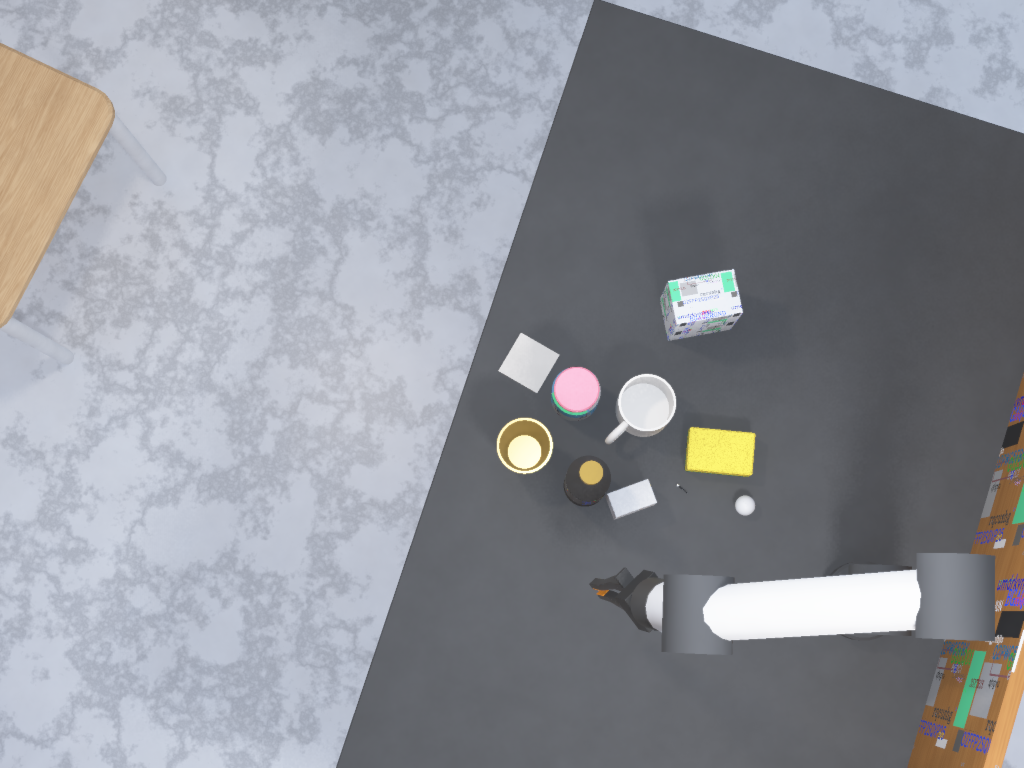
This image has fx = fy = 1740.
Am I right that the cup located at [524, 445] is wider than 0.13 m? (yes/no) no
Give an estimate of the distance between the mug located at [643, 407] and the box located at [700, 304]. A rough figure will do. 0.2 m
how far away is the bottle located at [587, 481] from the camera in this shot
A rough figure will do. 2.2 m
